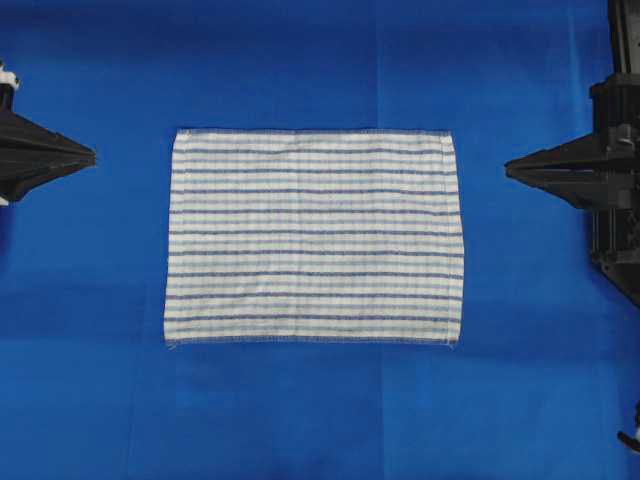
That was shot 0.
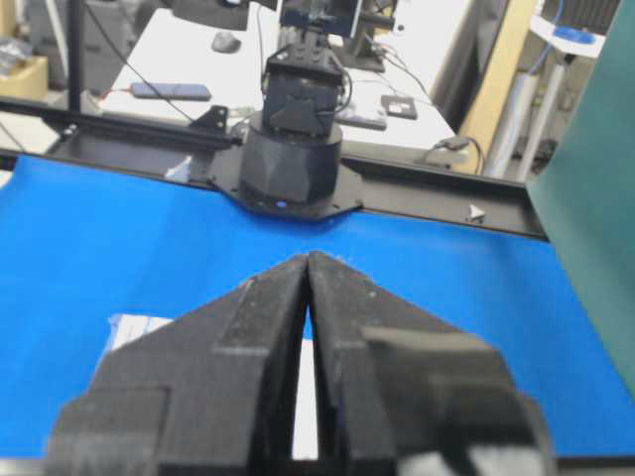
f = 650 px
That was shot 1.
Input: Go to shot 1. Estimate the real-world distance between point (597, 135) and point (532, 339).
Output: approx 0.201 m
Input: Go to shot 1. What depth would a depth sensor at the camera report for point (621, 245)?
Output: Looks like 0.560 m.
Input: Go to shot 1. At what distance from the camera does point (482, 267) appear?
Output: It's about 0.667 m away.
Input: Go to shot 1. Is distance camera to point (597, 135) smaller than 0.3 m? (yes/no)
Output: no
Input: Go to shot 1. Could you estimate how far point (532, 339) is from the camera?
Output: It's about 0.587 m away.
